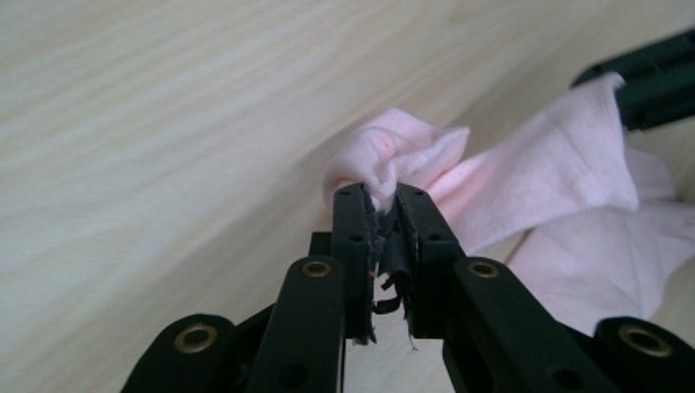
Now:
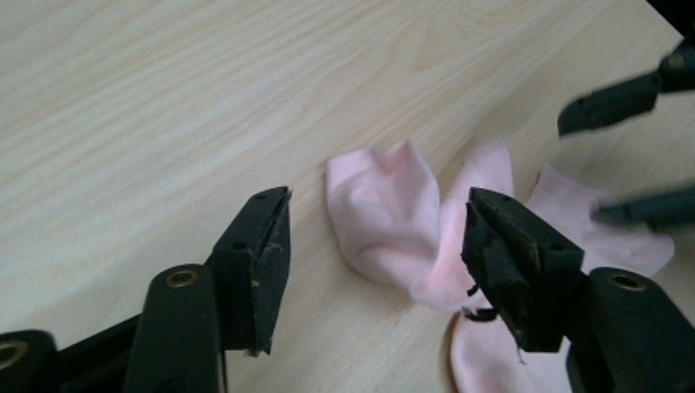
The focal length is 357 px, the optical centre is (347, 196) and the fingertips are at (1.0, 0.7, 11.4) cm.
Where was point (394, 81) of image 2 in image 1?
[428, 31]
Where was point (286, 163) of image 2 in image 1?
[312, 110]
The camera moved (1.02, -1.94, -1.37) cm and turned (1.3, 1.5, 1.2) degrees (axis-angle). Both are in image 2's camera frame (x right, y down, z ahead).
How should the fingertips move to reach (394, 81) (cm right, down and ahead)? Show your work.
In image 1: (428, 31)
Lens distortion: small
With the camera's turn undone = (428, 31) rotated by (-1.3, -1.5, -1.2) degrees = (414, 40)
Shift in y = 40 − 81 = -41 px
Pixels from centre = 40 − 196 = -156 px
Depth = (focal length × move down − pixels from centre × move ahead) / shift = (357 × (-1.94) − (-156) × (-1.37)) / (-41) = (-692.58 − 213.72) / (-41) = -906.3 / (-41) = 22.1 cm
Right of the camera = (x − centre x) × depth / focal length = (394 − 347) × 22.1 / 357 = 2.9 cm
Down from the camera = (y − centre y) × depth / focal length = (81 − 196) × 22.1 / 357 = -7.1 cm
Offset = (right, down, depth) − fingertips = (2.9, -7.1, 22.1) − (1.0, 0.7, 11.4) = (1.9, -7.8, 10.7) cm
Is that point where the fingertips would close? no
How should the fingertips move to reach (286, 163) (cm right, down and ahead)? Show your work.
In image 1: (312, 110)
Lens distortion: small
With the camera's turn undone = (312, 110) rotated by (-1.3, -1.5, -1.2) degrees = (301, 119)
Shift in y = 119 − 163 = -44 px
Pixels from centre = 119 − 196 = -77 px
Depth = (focal length × move down − pixels from centre × move ahead) / shift = (357 × (-1.94) − (-77) × (-1.37)) / (-44) = (-692.58 − 105.49) / (-44) = -798.07 / (-44) = 18.1 cm
Right of the camera = (x − centre x) × depth / focal length = (286 − 347) × 18.1 / 357 = -3.1 cm
Down from the camera = (y − centre y) × depth / focal length = (163 − 196) × 18.1 / 357 = -1.7 cm
Offset = (right, down, depth) − fingertips = (-3.1, -1.7, 18.1) − (1.0, 0.7, 11.4) = (-4.1, -2.4, 6.7) cm
Is that point where the fingertips would close? no
